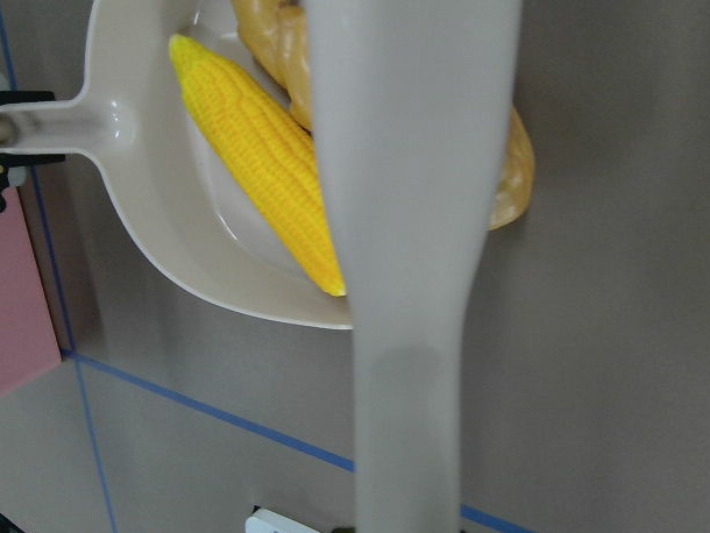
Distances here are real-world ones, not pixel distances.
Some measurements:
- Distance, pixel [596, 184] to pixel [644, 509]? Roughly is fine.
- 18 centimeters
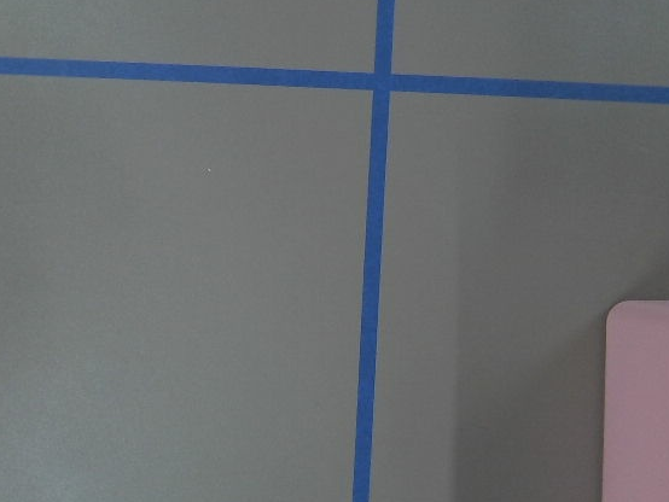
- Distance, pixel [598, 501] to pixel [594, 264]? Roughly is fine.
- 14 centimeters
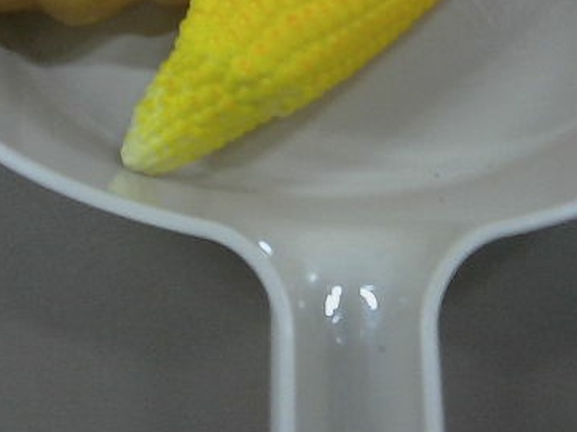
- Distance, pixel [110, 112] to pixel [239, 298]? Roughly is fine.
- 6 centimeters
